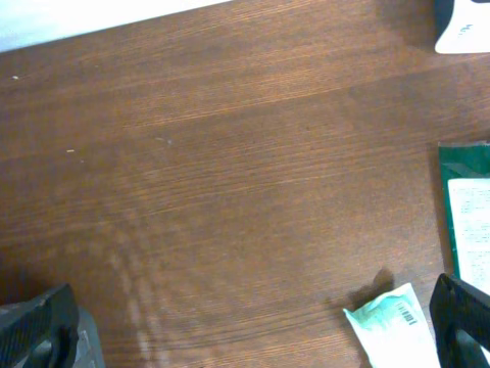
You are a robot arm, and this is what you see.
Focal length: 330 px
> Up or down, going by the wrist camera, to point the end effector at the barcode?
down
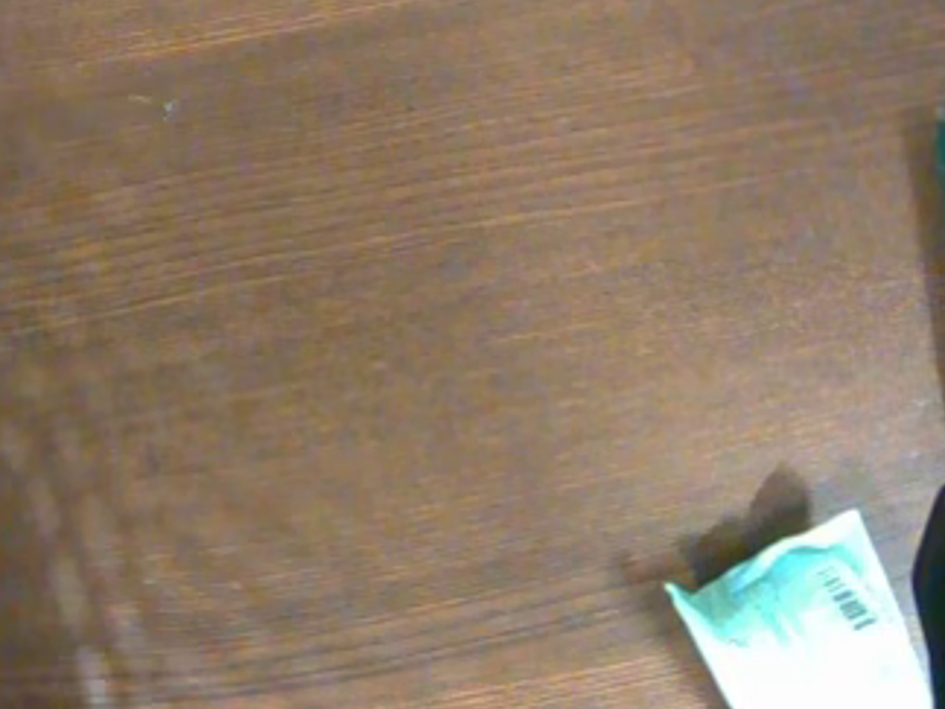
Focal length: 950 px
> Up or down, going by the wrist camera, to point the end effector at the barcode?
down
